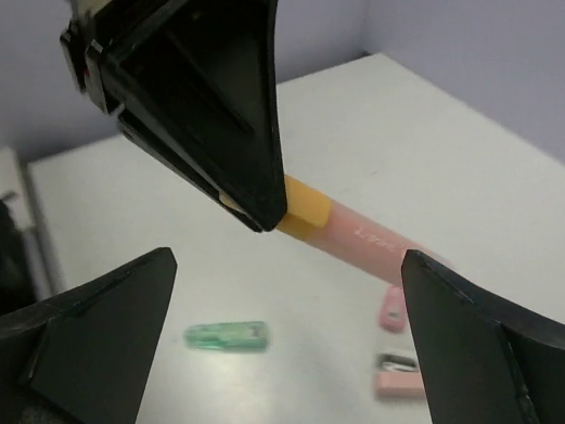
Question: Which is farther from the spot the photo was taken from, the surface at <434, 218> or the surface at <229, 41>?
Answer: surface at <434, 218>

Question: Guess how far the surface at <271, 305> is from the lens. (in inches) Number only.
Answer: 18.8

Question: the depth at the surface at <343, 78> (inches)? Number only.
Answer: 32.3

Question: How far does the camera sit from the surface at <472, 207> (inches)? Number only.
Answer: 22.5

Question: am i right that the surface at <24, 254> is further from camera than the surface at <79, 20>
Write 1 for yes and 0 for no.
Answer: 1

